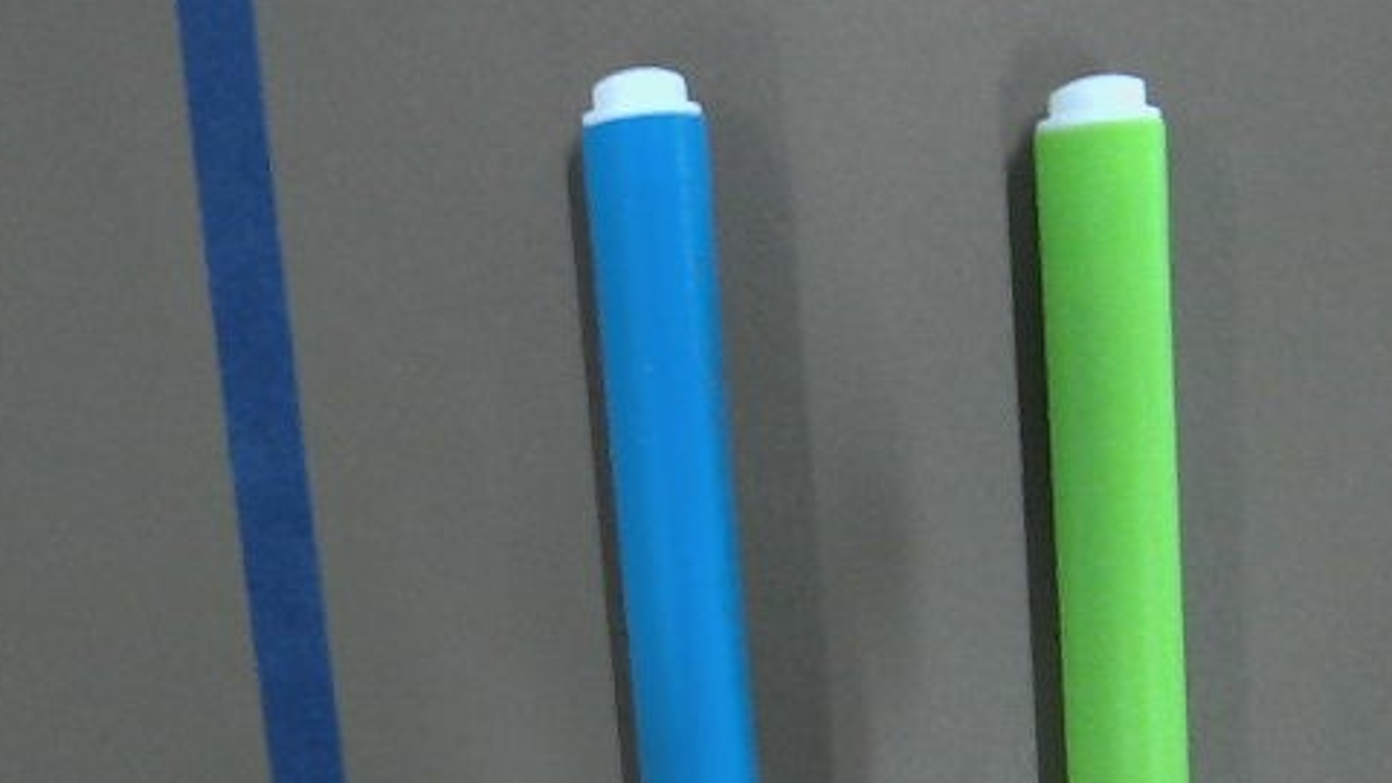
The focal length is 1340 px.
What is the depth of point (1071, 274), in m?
0.167
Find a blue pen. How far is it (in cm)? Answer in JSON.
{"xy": [645, 129], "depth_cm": 16.1}
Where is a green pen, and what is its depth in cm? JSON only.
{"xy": [1100, 192], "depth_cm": 16.3}
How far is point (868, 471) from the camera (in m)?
0.178
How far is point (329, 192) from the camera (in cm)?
17.5
